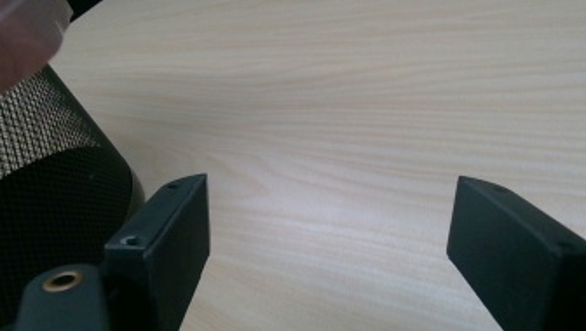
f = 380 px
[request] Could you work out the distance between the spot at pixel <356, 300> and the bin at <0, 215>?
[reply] roughly 0.181 metres
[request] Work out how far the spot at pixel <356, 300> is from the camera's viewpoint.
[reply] Maybe 0.169 metres.
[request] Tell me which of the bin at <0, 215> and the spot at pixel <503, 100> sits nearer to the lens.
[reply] Closer: the bin at <0, 215>
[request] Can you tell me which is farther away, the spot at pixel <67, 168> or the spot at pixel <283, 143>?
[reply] The spot at pixel <283, 143>.
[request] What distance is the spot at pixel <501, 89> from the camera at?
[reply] The camera is 0.229 metres from the spot at pixel <501, 89>.
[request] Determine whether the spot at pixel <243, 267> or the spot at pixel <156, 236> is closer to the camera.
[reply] The spot at pixel <156, 236>, it seems.
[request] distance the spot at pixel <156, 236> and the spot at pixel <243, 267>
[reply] My estimate is 0.140 metres.
